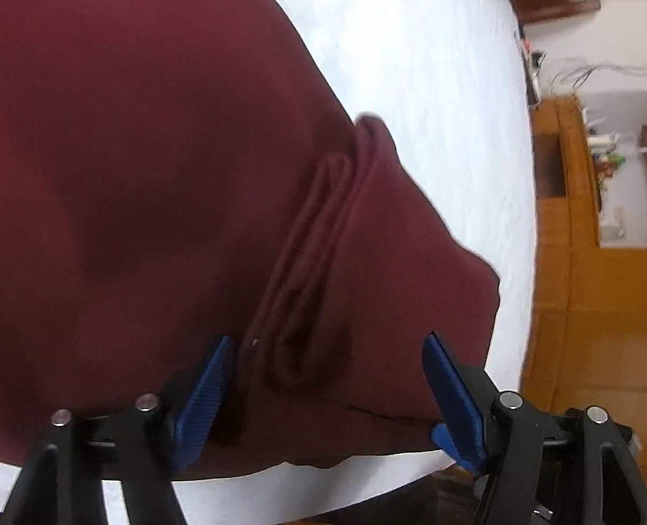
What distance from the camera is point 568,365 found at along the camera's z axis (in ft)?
3.914

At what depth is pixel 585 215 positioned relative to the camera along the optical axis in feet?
4.203

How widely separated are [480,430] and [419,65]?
0.284 meters

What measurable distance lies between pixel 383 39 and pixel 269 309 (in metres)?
0.210

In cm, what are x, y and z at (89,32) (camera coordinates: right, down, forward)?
(-8.1, -7.7, 6.7)

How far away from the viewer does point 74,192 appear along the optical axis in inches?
3.06

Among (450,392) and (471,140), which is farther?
(471,140)

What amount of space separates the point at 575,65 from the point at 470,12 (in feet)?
5.071

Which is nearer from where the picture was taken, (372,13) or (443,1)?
(372,13)

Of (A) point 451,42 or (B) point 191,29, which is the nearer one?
(B) point 191,29

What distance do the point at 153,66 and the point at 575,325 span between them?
1.763 meters

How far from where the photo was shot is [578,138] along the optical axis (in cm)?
134.0

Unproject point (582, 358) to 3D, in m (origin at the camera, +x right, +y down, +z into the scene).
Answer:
(1.253, 0.484, 1.149)

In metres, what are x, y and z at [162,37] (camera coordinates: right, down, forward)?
(-0.059, -0.081, 0.085)

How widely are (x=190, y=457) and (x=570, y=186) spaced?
1.956 m

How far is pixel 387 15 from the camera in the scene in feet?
0.677

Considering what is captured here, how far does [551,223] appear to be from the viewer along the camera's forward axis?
1418 millimetres

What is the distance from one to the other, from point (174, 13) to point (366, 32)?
0.146 metres

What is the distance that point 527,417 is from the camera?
62 millimetres

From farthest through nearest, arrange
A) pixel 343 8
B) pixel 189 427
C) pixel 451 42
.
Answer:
pixel 451 42 → pixel 343 8 → pixel 189 427

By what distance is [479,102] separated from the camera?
0.379 metres

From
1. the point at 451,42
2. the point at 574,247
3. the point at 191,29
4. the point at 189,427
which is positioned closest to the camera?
the point at 189,427

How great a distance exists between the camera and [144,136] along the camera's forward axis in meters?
0.090
